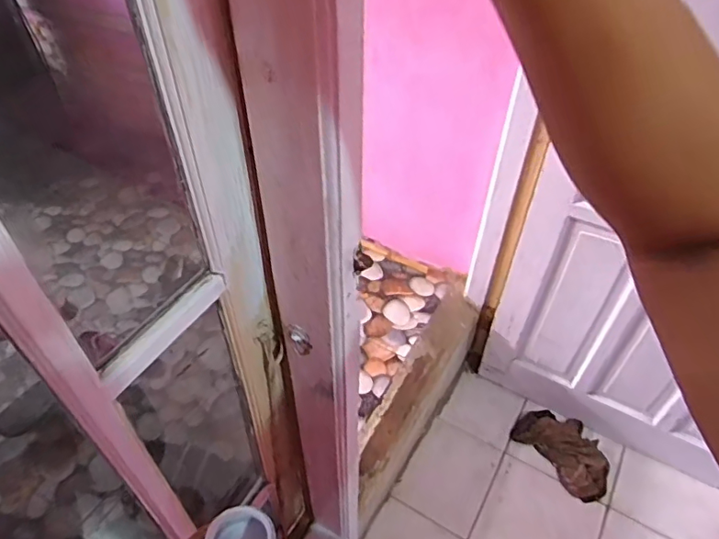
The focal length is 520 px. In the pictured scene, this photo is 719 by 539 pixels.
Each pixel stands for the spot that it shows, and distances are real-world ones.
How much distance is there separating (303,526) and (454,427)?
2.616 feet

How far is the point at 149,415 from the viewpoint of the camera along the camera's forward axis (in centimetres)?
131.1

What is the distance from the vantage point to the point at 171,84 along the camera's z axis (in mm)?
329

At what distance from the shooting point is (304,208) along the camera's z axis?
425 millimetres

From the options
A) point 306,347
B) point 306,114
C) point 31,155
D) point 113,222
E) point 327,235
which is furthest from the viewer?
point 31,155

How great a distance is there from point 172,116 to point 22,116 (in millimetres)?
2261

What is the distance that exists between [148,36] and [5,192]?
2.270 meters

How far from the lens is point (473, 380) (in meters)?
1.811

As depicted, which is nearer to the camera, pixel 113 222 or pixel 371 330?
pixel 371 330

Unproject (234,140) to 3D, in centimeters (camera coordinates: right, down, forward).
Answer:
(-9.9, -10.1, 40.6)

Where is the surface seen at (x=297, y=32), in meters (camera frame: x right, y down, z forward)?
(-0.038, -0.144, 0.317)

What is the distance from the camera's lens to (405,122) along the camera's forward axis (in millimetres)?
1580

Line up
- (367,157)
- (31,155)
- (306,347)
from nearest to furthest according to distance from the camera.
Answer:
(306,347) → (367,157) → (31,155)

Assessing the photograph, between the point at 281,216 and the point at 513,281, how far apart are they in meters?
1.220

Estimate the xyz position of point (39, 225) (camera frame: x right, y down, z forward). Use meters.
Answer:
(-1.184, -0.163, 1.846)

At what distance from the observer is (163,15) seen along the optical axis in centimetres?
30.0

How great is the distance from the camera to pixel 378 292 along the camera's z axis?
5.500 ft

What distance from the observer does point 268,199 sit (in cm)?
44.4

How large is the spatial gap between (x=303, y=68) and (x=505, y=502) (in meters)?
1.574

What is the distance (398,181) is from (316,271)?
1279mm

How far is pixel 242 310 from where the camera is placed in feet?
1.697

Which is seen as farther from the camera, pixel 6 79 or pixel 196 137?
pixel 6 79

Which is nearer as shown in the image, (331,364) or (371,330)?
(331,364)
